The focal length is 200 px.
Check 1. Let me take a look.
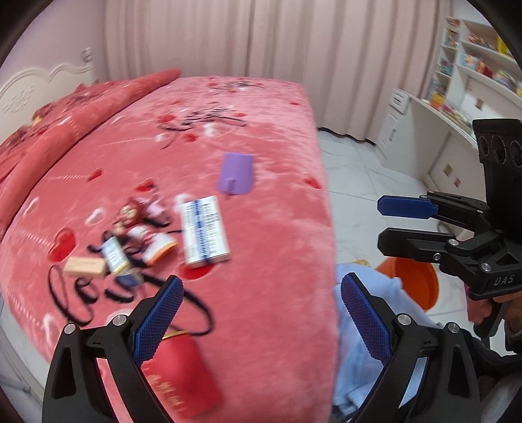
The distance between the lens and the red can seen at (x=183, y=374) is 128 millimeters.
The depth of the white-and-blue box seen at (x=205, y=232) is 281 millimeters.
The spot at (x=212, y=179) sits 392 millimeters from the camera.
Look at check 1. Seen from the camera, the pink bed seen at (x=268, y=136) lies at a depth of 549 millimeters.
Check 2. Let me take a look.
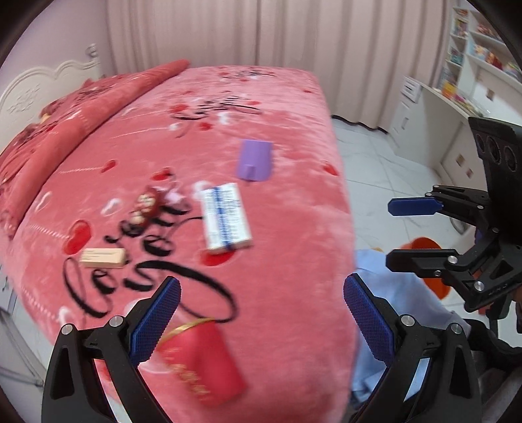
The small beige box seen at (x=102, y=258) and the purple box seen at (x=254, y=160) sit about 307 millimeters from each other.
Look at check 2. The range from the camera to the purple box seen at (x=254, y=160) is 354 millimeters.
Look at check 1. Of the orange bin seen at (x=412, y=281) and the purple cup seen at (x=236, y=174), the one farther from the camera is the orange bin.
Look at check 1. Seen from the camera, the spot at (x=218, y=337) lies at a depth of 197 millimeters.
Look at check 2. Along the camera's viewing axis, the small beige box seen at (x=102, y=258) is 241 millimeters out.
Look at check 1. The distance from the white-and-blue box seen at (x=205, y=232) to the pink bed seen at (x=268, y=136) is 374 millimeters.
